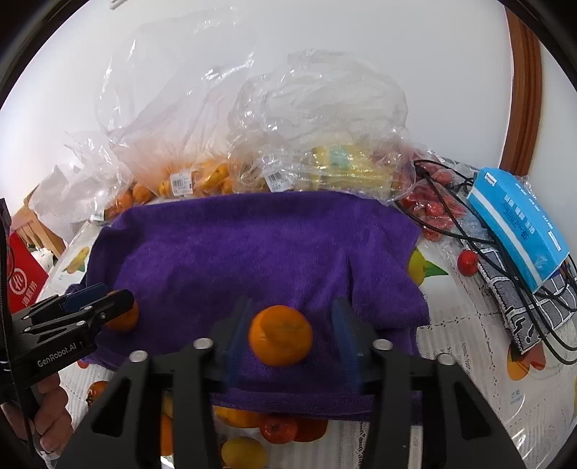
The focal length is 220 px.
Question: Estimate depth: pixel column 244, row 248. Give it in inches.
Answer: 9.2

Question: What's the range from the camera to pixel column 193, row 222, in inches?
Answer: 10.3

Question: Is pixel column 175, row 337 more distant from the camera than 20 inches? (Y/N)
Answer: N.

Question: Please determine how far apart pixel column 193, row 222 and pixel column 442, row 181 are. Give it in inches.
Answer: 13.1

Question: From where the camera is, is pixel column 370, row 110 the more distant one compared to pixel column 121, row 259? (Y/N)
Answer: N.

